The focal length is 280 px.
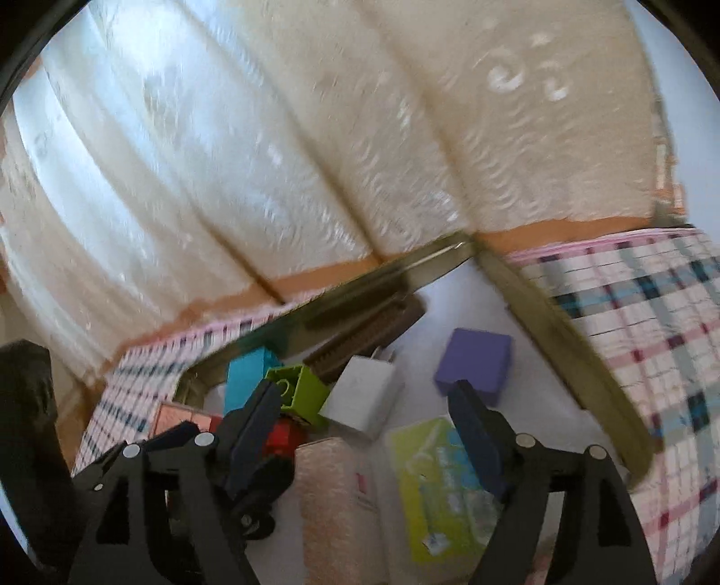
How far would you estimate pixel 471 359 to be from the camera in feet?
0.491

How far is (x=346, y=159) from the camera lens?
19.5 centimetres

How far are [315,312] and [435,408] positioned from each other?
11.9 cm

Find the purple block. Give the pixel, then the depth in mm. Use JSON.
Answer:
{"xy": [475, 365], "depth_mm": 146}

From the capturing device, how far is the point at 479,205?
0.198 metres

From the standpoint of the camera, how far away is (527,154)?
5.99 inches

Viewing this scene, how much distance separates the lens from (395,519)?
0.327 ft

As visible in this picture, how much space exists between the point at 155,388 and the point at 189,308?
0.151m

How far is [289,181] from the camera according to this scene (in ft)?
0.684

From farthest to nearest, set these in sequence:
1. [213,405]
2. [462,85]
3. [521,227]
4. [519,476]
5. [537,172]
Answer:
[213,405]
[521,227]
[537,172]
[462,85]
[519,476]

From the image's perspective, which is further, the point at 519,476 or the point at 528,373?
the point at 528,373

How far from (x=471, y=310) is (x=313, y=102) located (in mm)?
195

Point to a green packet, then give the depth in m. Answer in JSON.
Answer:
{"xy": [441, 486], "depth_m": 0.100}

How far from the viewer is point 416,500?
0.326ft

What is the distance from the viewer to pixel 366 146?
18.2 cm

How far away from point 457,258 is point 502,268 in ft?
0.158

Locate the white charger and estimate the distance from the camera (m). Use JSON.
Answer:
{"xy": [360, 396], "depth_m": 0.164}

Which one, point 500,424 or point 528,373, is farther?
point 528,373

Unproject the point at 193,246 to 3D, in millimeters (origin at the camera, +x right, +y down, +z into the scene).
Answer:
(-198, -74, 273)

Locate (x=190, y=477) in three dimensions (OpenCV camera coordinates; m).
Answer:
(-0.046, 0.045, 0.053)
